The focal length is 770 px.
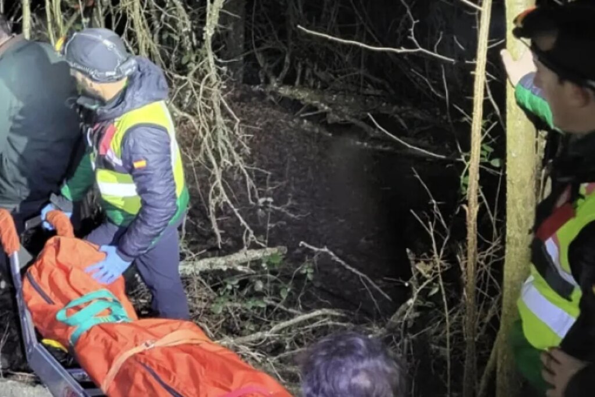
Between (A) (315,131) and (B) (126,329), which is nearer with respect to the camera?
(B) (126,329)

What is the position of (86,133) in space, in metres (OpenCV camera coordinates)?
(-0.88, -0.27, 3.23)

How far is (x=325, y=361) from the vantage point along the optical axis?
1928 millimetres

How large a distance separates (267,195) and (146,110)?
11.4ft

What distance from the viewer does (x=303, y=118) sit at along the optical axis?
812cm

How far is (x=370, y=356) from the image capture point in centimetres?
194

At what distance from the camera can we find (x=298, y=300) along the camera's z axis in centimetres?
467

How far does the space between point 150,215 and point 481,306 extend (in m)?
1.51

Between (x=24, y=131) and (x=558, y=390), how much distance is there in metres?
2.69

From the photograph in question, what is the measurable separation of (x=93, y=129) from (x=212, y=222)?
2.25 metres

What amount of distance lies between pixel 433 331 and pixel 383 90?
4.61m

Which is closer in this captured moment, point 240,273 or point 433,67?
point 240,273

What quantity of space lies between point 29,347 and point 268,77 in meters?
6.25

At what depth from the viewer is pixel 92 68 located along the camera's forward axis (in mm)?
2852

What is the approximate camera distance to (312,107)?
8328 millimetres

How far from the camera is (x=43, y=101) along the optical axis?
141 inches

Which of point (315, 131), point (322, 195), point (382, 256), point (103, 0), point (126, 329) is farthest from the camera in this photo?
point (315, 131)

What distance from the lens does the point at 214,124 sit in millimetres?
5473

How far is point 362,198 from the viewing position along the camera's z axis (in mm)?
6406

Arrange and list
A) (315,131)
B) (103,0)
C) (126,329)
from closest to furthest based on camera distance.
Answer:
(126,329)
(103,0)
(315,131)

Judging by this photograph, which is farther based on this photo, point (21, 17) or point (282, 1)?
point (282, 1)

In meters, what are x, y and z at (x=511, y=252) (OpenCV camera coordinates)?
(0.77, 0.20, 2.80)

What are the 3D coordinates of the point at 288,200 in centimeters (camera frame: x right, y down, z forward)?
(-7, 1, 630)
